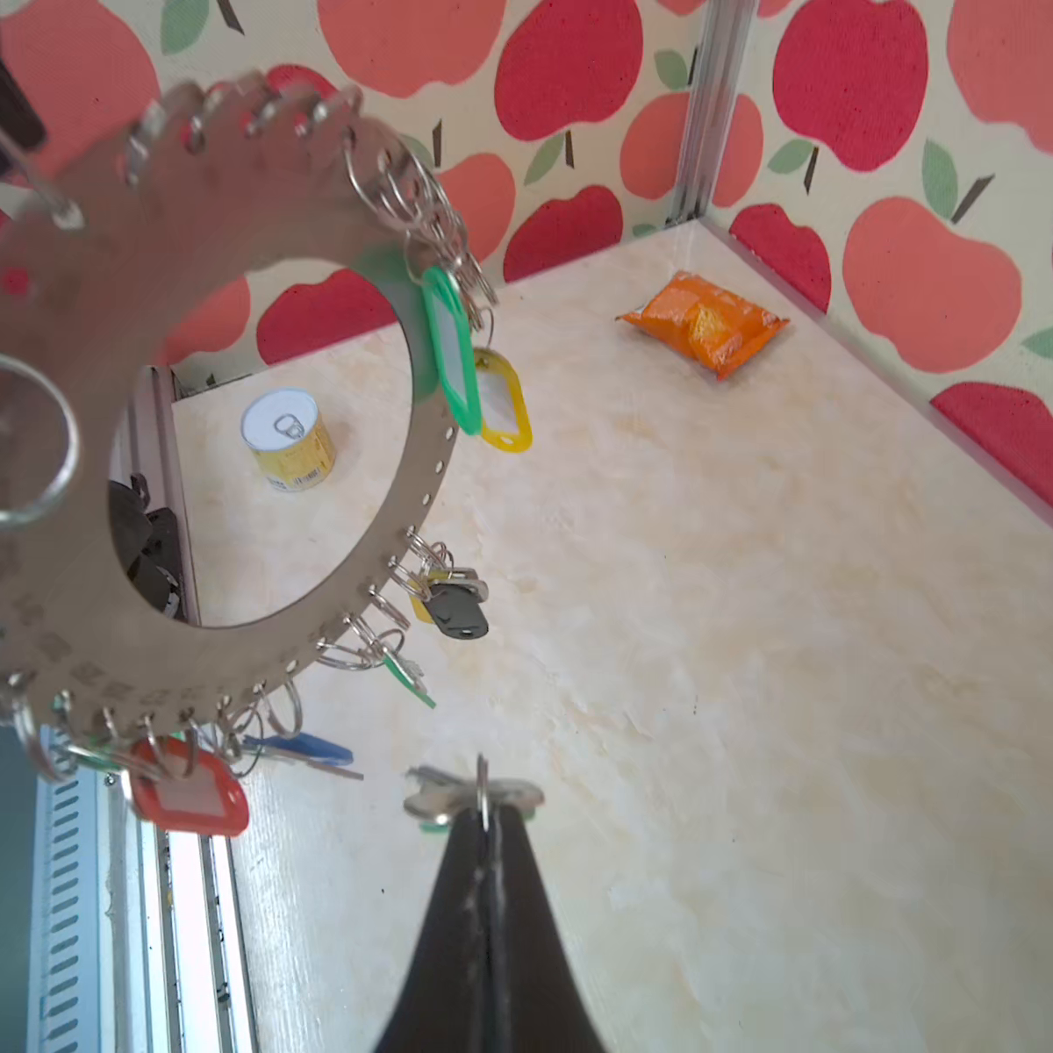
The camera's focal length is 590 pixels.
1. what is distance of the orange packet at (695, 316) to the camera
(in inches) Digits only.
24.2
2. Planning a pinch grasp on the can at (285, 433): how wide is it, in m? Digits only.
0.068
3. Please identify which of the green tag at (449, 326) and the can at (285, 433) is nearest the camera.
green tag
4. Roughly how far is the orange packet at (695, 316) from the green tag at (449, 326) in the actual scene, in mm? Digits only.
537
